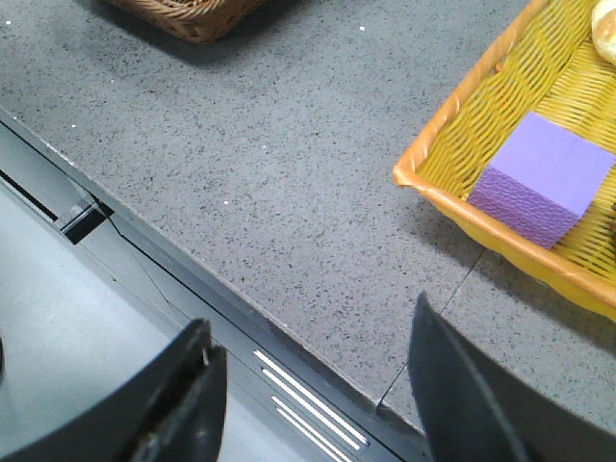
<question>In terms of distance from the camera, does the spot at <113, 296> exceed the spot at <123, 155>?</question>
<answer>Yes.</answer>
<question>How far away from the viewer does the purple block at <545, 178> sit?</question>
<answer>Close to 285 millimetres.</answer>
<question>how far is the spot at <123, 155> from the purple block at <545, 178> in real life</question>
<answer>Straight line: 318 millimetres.</answer>
